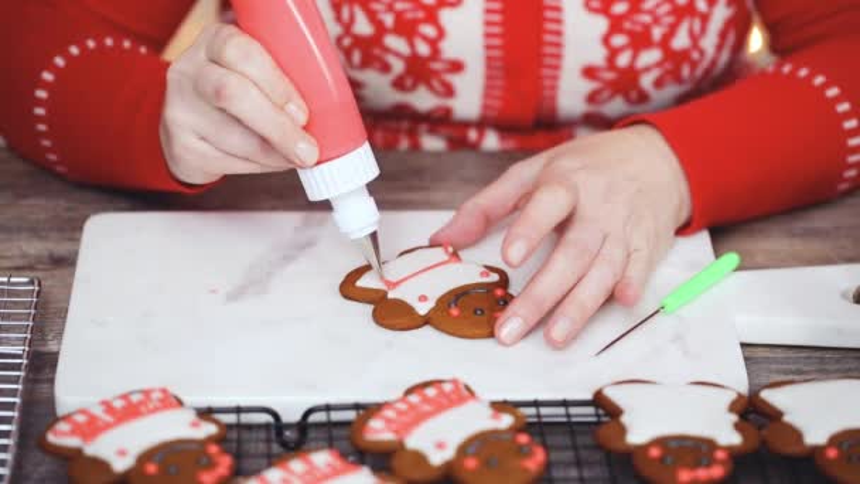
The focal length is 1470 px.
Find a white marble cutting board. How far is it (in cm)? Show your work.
Location: (333, 343)
Endpoints: (72, 303), (734, 343)
Size in pixels = √((734 - 72)² + (343 - 303)²) = 663 px
True size ≈ 32.4 cm
Depth = focal length × true size / size in pixels = 1470 × 32.4 / 663 = 71.8 cm
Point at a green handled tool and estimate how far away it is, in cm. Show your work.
Location: (689, 290)
Endpoints: (597, 354), (739, 255)
Size in pixels = √((739 - 597)² + (354 - 255)²) = 173 px
True size ≈ 8.8 cm
Depth = focal length × true size / size in pixels = 1470 × 8.8 / 173 = 74.8 cm
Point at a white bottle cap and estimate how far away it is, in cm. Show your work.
Location: (347, 190)
Endpoints: (334, 159), (365, 234)
Size in pixels = √((365 - 334)² + (234 - 159)²) = 81 px
True size ≈ 3.8 cm
Depth = focal length × true size / size in pixels = 1470 × 3.8 / 81 = 69.0 cm
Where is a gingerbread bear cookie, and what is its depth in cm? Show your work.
Location: (432, 293)
Endpoints: (341, 285), (511, 299)
Size in pixels = √((511 - 341)² + (299 - 285)²) = 171 px
True size ≈ 8.6 cm
Depth = focal length × true size / size in pixels = 1470 × 8.6 / 171 = 73.9 cm
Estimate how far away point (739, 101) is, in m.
0.836
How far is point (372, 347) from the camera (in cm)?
70.8
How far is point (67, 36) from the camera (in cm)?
84.1
